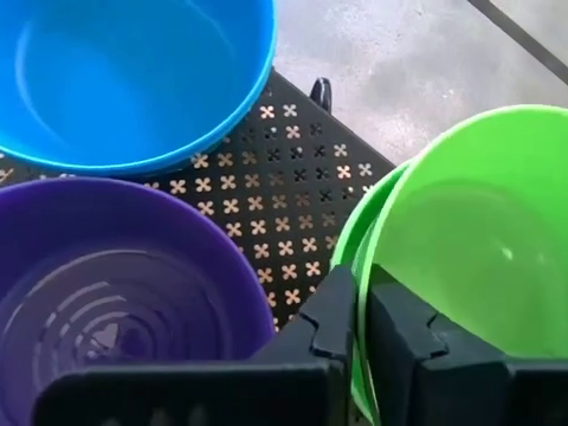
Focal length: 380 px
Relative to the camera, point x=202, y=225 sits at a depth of 128 mm.
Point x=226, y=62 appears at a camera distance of 186 mm.
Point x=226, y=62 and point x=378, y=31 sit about 1300 mm from each other.
